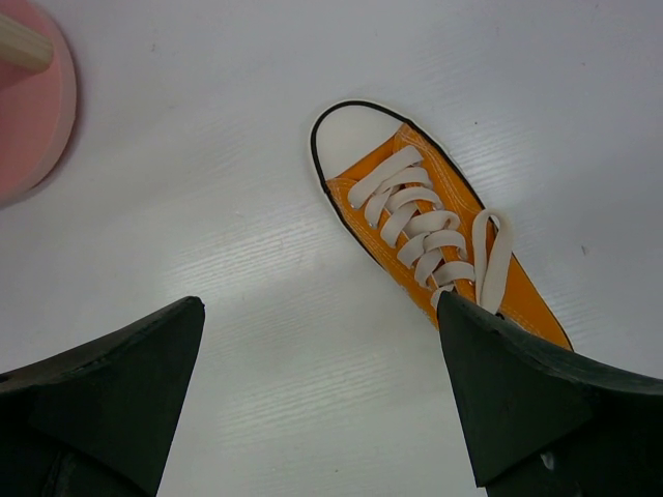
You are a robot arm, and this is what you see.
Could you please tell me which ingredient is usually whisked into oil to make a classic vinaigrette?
Vinegar

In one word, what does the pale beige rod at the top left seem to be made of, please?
Wood

Guess how far the shoe at pixel (x=435, y=249) is from the lens. Reply in plain English.
About 9.4 in from the camera.

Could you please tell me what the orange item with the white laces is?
It is a shoe, in the style of a canvas sneaker.

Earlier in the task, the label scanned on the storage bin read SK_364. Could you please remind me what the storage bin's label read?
The storage bin's label read SK_364.

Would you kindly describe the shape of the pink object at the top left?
Round, like a disc

